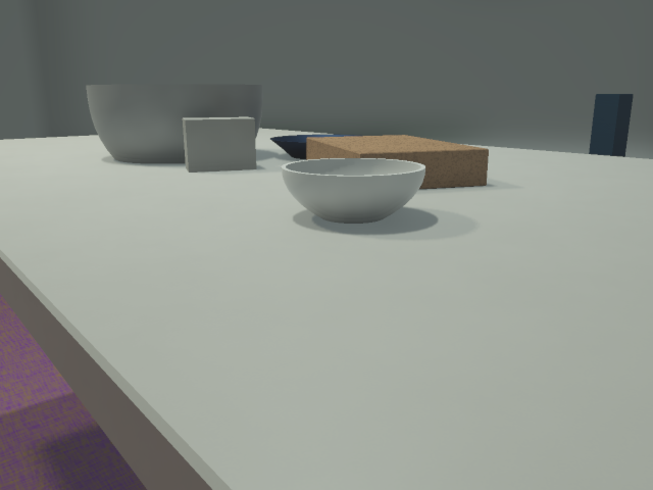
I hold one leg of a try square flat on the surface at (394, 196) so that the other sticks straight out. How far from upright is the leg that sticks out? roughly 59 degrees
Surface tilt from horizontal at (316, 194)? roughly 63 degrees
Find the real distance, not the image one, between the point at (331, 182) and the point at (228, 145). roughly 30.5 centimetres
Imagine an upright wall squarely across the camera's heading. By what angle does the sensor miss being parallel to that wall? roughly 15 degrees
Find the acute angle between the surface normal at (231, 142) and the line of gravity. roughly 90 degrees
